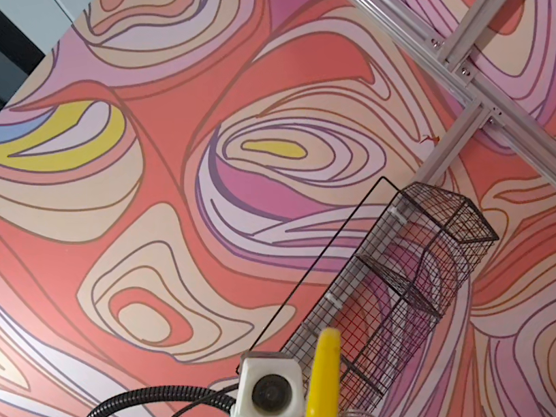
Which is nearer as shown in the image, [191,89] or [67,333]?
[67,333]

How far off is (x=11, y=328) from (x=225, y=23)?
55.0cm

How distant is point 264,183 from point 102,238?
26.0 centimetres

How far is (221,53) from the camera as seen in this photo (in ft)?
2.532

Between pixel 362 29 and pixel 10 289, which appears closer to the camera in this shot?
pixel 10 289

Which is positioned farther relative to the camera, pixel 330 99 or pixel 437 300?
pixel 330 99

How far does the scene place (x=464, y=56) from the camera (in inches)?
27.77

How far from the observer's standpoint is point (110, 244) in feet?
2.356

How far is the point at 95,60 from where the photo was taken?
2.537 ft

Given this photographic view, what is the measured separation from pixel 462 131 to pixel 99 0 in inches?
23.60

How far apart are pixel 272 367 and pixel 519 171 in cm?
64.6

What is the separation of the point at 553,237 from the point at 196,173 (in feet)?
1.890

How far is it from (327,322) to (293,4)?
1.558ft

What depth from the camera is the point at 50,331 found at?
69.6cm

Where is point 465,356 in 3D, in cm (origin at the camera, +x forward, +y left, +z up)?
(68.2, -29.6, -22.0)

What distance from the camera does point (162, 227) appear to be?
722 mm

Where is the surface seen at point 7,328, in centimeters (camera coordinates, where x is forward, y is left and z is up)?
(69.8, 40.8, -17.4)

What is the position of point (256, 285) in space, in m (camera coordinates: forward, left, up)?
(0.702, 0.033, -0.115)

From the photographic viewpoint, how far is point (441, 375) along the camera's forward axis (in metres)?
0.677

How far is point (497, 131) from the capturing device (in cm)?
73.8

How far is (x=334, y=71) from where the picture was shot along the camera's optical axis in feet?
2.502
